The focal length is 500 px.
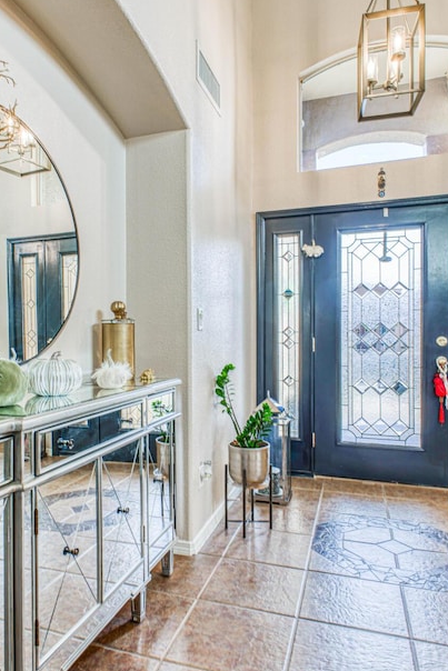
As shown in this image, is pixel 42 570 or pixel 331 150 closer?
pixel 42 570

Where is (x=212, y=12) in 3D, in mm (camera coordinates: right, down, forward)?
(-82, -2083, 3279)

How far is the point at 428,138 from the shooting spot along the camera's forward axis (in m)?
4.23

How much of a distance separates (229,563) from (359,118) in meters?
2.74

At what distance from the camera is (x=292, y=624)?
212cm

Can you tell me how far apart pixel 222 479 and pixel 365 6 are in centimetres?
384

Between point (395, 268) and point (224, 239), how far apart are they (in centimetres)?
151

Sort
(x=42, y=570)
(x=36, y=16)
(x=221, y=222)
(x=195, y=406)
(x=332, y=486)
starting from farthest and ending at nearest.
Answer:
(x=332, y=486) → (x=221, y=222) → (x=195, y=406) → (x=36, y=16) → (x=42, y=570)

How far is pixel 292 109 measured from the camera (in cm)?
430

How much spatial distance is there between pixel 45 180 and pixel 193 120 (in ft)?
3.63

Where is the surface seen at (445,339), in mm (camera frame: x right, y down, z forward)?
(1657, 31, 3997)

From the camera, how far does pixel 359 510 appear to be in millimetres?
3497

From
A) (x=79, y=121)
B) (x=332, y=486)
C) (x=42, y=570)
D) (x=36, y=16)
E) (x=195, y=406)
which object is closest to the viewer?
(x=42, y=570)

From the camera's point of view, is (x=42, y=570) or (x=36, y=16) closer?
(x=42, y=570)

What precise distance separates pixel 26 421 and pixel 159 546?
1.25 meters

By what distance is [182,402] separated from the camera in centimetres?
276

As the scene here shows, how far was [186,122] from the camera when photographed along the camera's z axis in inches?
107

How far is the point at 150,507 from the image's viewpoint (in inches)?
86.3

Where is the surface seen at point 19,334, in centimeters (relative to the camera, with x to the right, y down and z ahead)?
(-82, 0, 195)

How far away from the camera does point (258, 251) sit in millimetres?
4374

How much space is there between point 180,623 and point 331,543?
1174 millimetres

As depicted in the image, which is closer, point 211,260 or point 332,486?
point 211,260

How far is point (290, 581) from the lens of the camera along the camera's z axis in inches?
98.0
